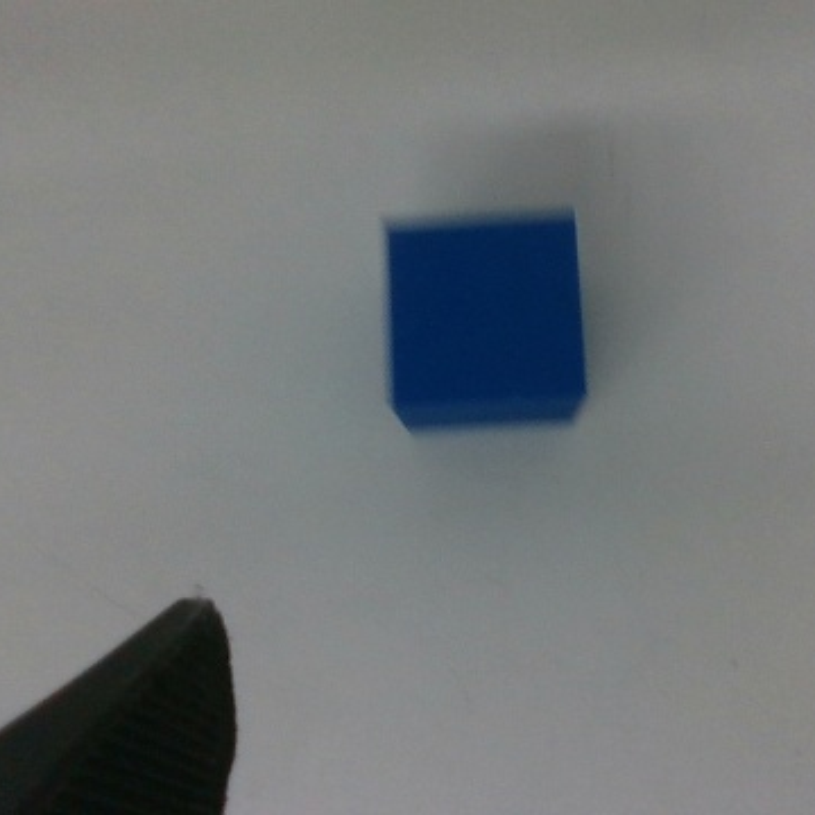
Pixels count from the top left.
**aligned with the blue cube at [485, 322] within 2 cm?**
Yes

